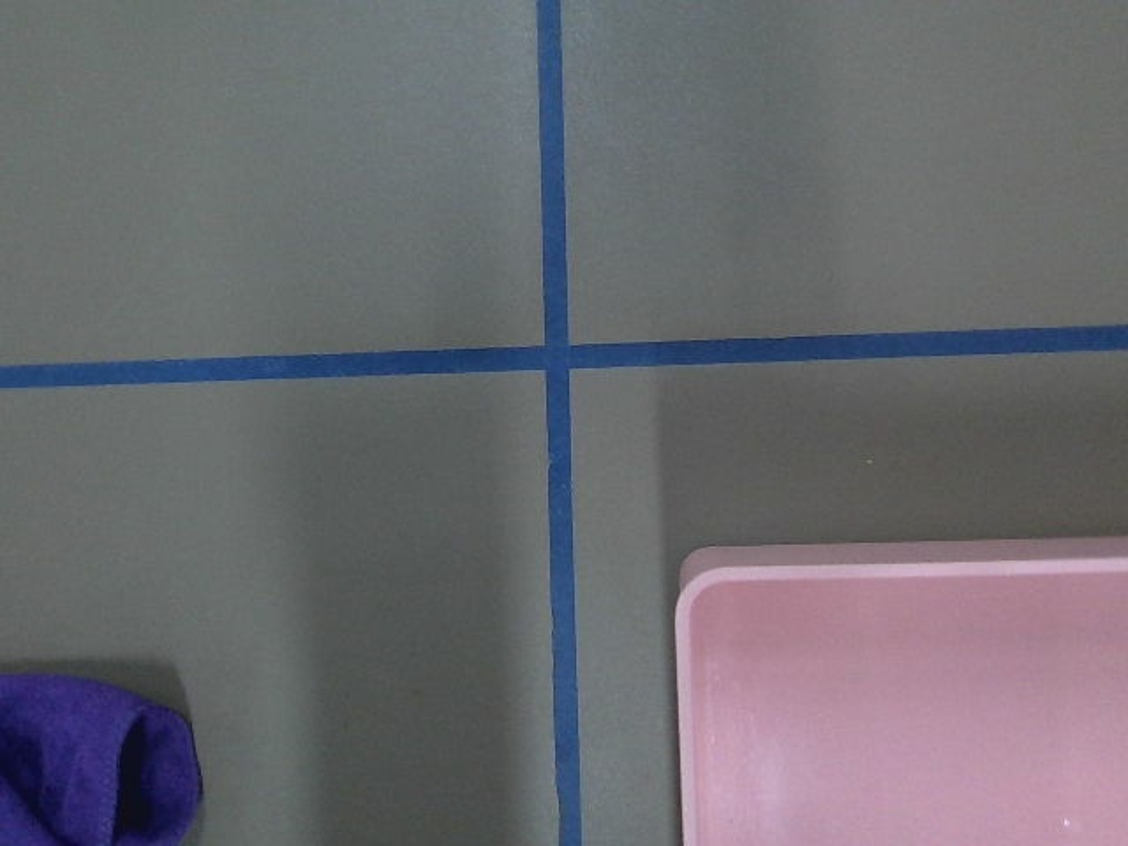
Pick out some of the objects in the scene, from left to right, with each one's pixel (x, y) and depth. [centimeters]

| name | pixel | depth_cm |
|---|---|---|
| purple cloth | [83, 762] | 32.9 |
| pink plastic bin | [922, 693] | 32.5 |

